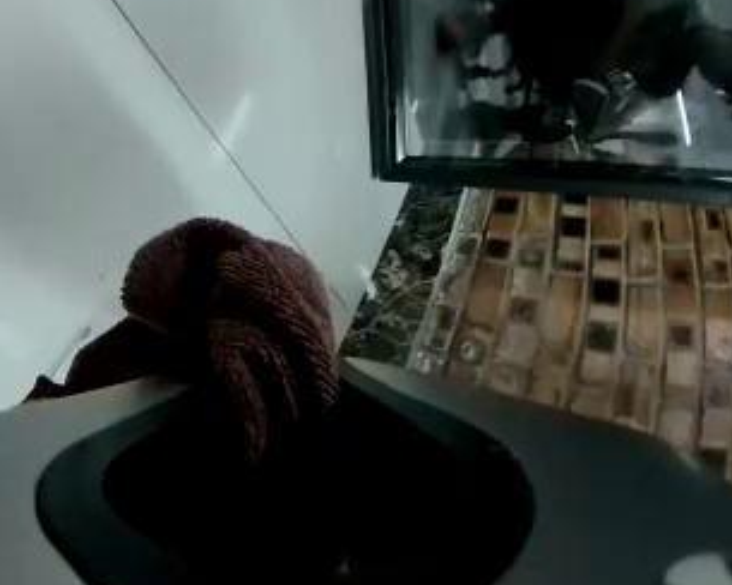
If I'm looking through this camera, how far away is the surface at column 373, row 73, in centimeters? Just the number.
51.2
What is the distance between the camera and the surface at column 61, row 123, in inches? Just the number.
7.2
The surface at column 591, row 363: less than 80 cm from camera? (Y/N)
Y.
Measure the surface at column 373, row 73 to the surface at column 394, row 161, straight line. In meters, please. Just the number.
0.151
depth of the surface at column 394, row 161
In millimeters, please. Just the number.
564
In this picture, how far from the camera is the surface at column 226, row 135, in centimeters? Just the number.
31.9
